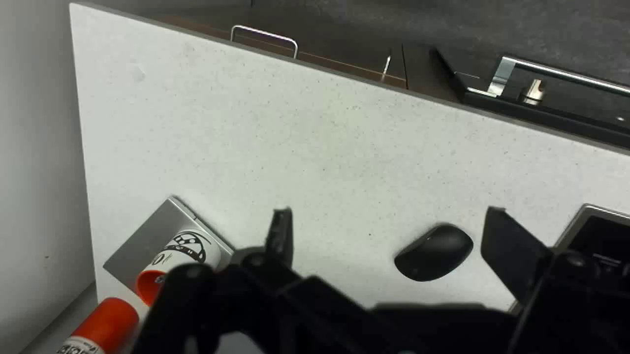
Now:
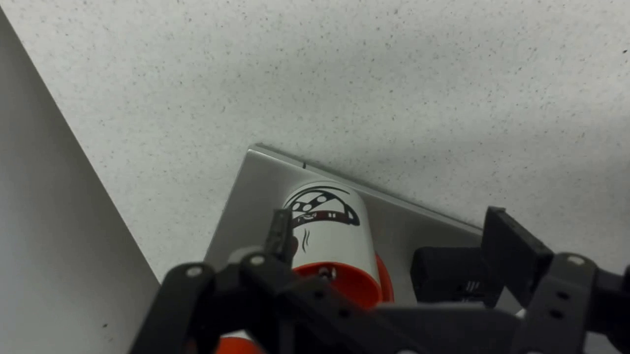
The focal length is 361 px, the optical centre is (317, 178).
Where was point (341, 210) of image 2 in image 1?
[197, 251]
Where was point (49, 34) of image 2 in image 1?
[93, 103]
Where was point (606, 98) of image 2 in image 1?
[359, 252]
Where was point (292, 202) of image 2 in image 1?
[178, 235]
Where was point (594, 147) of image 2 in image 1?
[353, 276]
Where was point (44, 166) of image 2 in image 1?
[58, 154]
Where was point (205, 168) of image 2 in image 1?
[144, 195]
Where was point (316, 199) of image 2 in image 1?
[189, 240]
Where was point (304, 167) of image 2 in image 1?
[194, 219]
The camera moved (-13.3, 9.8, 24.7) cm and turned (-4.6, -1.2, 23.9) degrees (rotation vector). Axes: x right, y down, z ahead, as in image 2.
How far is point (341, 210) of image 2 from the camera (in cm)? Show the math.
In image 1: (197, 251)
Lens distortion: small
With the camera's turn undone = (197, 251) rotated by (4.6, 1.2, -23.9) degrees = (240, 261)
Shift in x = 240 - 341 = -101 px
Pixels from centre = 240 - 317 = -77 px
Depth = (focal length * move right - pixels from centre * move ahead) / shift = (361 * (-13.3) - (-77) * 24.7) / (-101) = (-4801.3 - (-1901.9)) / (-101) = -2899.4 / (-101) = 28.7 cm
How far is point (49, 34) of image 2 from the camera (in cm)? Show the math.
In image 1: (93, 103)
Lens distortion: small
With the camera's turn undone = (93, 103) rotated by (4.6, 1.2, -23.9) degrees = (84, 170)
Shift in y = 170 - 34 = 136 px
Pixels from centre = 170 - 178 = -8 px
Depth = (focal length * move down - pixels from centre * move ahead) / shift = (361 * 9.8 - (-8) * 24.7) / 136 = (3537.8 - (-197.6)) / 136 = 3735.4 / 136 = 27.5 cm
